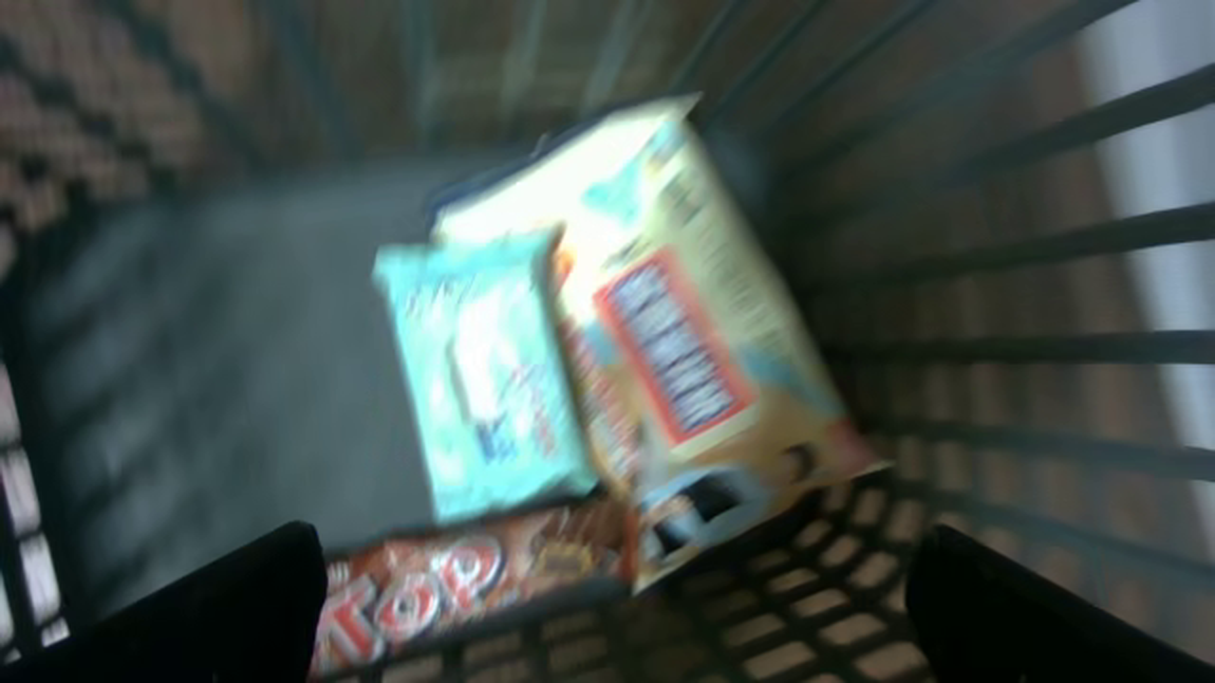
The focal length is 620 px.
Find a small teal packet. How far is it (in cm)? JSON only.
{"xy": [466, 293], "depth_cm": 28.6}
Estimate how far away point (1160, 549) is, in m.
0.19
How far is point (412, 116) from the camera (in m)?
0.25
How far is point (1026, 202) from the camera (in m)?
0.21
